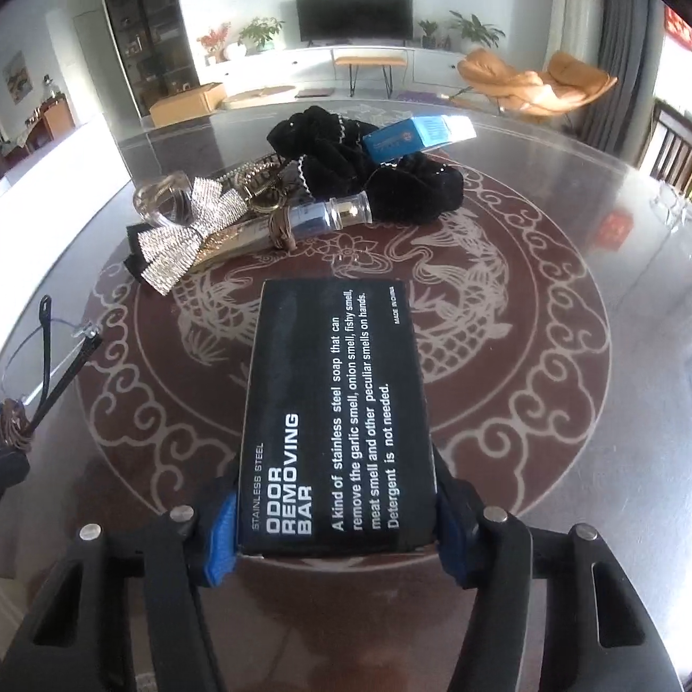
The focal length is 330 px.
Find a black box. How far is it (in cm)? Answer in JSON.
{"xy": [336, 415], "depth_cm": 10.6}
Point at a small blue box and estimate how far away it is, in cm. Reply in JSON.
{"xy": [405, 136], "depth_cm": 17.1}
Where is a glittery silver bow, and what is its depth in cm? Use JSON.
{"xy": [187, 240], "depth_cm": 17.9}
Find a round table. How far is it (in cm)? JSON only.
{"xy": [570, 426], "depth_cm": 13.6}
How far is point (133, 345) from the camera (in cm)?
18.3
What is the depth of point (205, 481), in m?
0.140
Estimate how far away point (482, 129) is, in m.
0.314
